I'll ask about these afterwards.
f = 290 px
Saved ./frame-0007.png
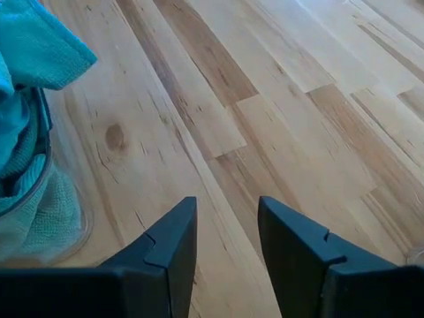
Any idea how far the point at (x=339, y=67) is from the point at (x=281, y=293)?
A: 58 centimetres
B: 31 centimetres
B
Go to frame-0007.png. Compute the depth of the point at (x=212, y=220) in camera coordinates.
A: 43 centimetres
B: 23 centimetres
B
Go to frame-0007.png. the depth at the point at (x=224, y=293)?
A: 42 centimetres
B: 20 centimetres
B
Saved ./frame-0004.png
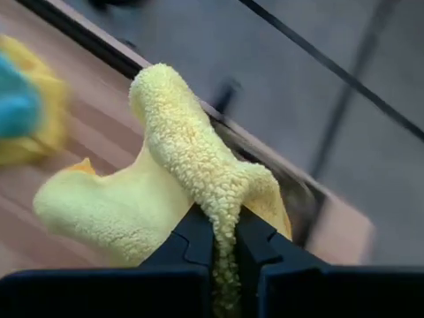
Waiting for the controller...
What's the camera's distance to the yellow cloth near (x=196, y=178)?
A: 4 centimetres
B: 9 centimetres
B
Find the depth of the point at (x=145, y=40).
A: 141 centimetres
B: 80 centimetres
A
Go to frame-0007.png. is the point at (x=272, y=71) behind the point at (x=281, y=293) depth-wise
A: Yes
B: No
A
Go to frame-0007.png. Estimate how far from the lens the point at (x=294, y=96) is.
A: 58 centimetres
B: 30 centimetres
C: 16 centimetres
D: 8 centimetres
B
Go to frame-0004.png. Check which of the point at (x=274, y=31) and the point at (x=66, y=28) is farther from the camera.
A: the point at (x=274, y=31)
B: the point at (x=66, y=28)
A
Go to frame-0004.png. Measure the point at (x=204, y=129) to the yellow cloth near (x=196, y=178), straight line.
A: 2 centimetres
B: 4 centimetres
A
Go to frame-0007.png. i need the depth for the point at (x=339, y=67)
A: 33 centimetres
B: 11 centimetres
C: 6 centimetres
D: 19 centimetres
A
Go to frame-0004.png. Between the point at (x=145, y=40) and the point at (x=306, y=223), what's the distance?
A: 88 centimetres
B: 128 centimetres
B
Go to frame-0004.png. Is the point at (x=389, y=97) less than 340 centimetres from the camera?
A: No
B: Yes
B
